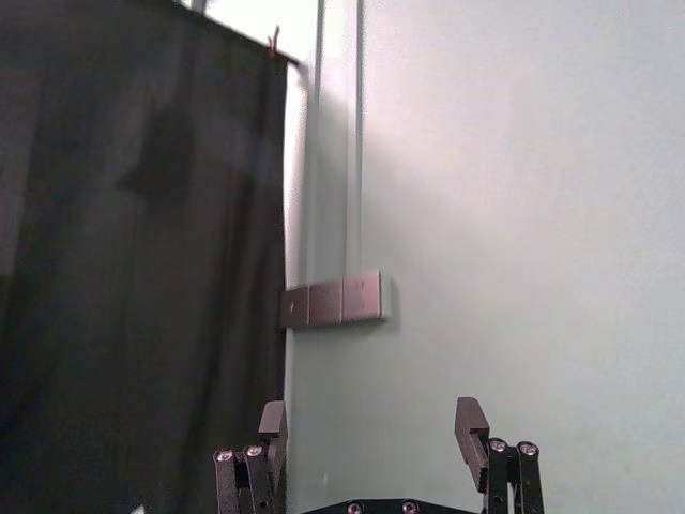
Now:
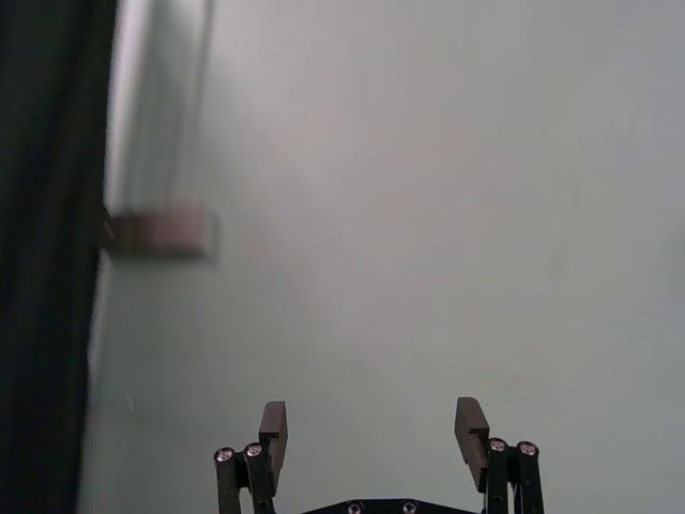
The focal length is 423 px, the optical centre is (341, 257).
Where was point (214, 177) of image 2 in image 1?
[388, 247]
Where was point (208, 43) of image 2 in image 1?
[365, 127]
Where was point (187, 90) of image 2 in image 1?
[351, 171]
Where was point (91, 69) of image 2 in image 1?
[268, 169]
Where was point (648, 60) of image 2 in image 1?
out of view
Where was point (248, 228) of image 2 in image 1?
[431, 293]
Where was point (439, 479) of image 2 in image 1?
out of view
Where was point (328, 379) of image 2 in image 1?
[553, 455]
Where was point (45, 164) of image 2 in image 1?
[240, 256]
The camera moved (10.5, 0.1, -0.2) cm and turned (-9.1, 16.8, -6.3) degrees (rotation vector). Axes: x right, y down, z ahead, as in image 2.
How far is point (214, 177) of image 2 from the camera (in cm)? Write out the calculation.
Same point in image 1: (388, 247)
Lens distortion: small
Without the rotation = (388, 247) rotated by (9.1, -16.8, 6.3) degrees = (267, 177)
Shift in x = 267 - 214 = 53 px
Pixels from centre = 267 - 341 = -74 px
Depth = (focal length × move right - pixels from centre × move ahead) / shift = (423 × 10.5 - (-74) × (-0.2)) / 53 = (4441.5 - 14.8) / 53 = 4426.7 / 53 = 83.5 cm
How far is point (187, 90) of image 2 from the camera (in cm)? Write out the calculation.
Same point in image 1: (351, 171)
Lens distortion: small
Without the rotation = (351, 171) rotated by (9.1, -16.8, 6.3) degrees = (236, 88)
Shift in x = 236 - 187 = 49 px
Pixels from centre = 236 - 341 = -105 px
Depth = (focal length × move right - pixels from centre × move ahead) / shift = (423 × 10.5 - (-105) × (-0.2)) / 49 = (4441.5 - 21) / 49 = 4420.5 / 49 = 90.2 cm
